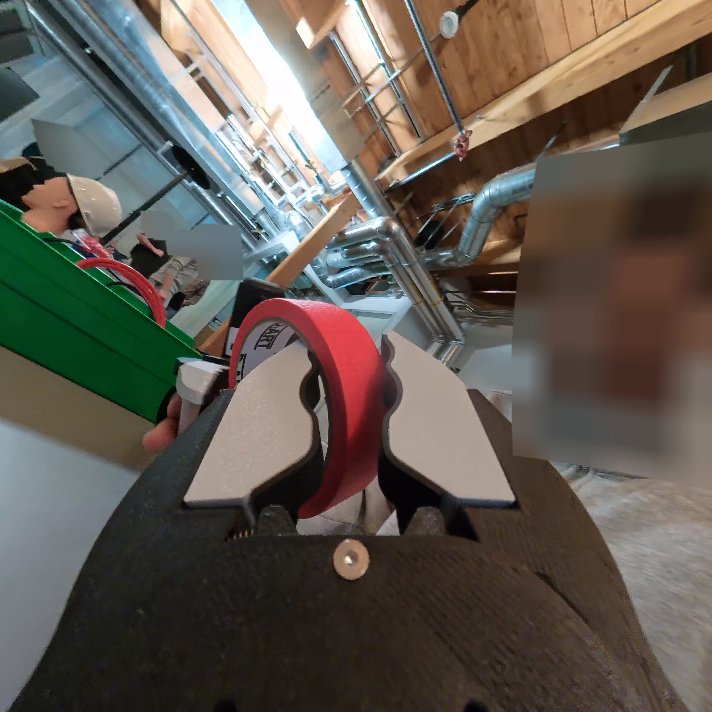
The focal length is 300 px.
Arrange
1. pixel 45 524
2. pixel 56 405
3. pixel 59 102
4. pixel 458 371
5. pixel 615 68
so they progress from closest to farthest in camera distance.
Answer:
pixel 45 524 → pixel 56 405 → pixel 615 68 → pixel 458 371 → pixel 59 102

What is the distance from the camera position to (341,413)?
10.3cm

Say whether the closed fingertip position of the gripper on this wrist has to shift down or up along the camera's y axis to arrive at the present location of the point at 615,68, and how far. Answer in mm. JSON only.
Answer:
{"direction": "up", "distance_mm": 1420}

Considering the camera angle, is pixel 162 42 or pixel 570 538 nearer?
pixel 570 538

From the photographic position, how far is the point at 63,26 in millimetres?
4311

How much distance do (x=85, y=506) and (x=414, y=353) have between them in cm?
23.2

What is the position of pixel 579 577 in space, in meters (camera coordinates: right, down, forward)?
(0.038, 0.038, 0.051)

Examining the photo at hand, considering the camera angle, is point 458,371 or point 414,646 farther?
point 458,371

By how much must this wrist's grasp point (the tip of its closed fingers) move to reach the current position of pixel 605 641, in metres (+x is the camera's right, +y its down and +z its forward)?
(0.038, 0.052, -0.100)

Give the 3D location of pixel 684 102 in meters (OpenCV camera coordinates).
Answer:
(1.318, -1.016, 1.199)

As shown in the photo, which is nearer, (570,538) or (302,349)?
(570,538)

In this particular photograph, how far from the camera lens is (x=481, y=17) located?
1.92 metres

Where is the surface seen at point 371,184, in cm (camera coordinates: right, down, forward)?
(13.5, -154.6, 269.2)

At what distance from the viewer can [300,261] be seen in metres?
2.96

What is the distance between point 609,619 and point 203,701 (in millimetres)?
59

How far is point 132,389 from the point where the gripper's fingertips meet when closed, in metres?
0.34

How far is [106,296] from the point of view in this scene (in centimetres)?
31.6

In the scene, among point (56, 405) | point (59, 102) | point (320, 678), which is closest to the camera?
point (320, 678)

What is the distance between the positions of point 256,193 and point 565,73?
438.5 centimetres

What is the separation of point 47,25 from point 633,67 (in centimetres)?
706.0

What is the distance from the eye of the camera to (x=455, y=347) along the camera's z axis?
3356mm

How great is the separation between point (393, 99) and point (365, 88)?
0.30 m

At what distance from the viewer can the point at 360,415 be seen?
0.349ft

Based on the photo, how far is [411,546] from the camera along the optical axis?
0.169 feet

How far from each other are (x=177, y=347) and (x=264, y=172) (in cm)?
506.0

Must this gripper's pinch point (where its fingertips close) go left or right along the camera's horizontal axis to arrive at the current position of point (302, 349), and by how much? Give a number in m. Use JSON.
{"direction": "left", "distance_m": 0.019}

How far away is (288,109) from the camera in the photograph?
2402 millimetres
